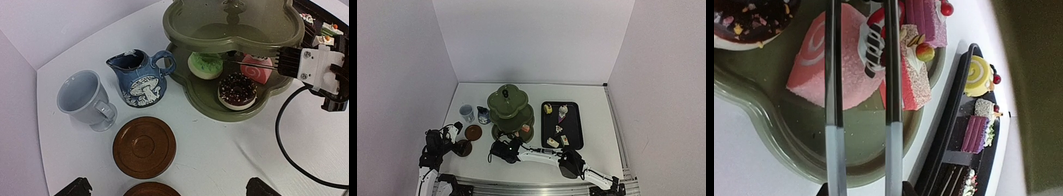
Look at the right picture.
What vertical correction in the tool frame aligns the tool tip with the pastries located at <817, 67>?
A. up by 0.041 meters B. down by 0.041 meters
A.

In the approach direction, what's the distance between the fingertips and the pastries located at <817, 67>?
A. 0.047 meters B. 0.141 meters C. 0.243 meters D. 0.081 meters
A.

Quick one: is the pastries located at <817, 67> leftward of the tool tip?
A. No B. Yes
B.

